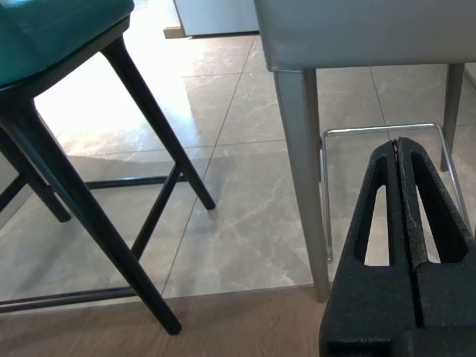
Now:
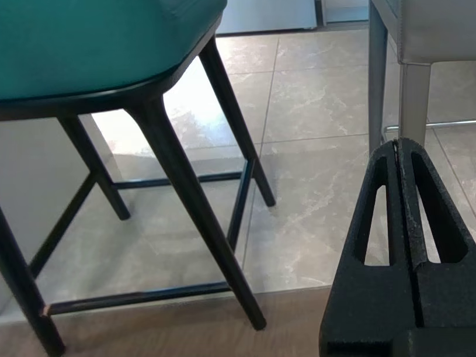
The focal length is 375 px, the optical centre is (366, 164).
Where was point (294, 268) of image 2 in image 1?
[220, 272]
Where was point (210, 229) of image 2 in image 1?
[105, 234]
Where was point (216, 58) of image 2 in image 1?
[128, 62]
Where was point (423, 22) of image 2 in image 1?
[282, 29]
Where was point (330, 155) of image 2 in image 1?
[280, 158]
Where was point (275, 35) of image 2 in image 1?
[250, 36]
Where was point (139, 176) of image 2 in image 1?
[88, 177]
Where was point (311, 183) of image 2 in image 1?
[254, 186]
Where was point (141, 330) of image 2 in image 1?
[57, 333]
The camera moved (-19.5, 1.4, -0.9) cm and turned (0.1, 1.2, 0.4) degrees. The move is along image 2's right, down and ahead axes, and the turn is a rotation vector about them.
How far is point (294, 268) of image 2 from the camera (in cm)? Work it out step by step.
Same point in image 1: (220, 272)
Lens distortion: small
Without the rotation = (220, 272) rotated by (-0.1, -1.2, -0.4) degrees = (212, 275)
Parallax in x = 212 - 294 = -82 px
Pixels from centre = 212 - 366 = -154 px
Depth = (focal length * move right - pixels from centre * move ahead) / parallax = (375 * (-19.5) - (-154) * (-0.9)) / (-82) = (-7312.5 - 138.6) / (-82) = -7451.1 / (-82) = 90.9 cm
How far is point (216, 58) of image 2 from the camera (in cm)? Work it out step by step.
Same point in image 1: (128, 62)
Lens distortion: small
Without the rotation = (128, 62) rotated by (-0.1, -1.2, -0.4) degrees = (116, 63)
Parallax in x = 116 - 216 = -100 px
Pixels from centre = 116 - 366 = -250 px
Depth = (focal length * move right - pixels from centre * move ahead) / parallax = (375 * (-19.5) - (-250) * (-0.9)) / (-100) = (-7312.5 - 225) / (-100) = -7537.5 / (-100) = 75.4 cm
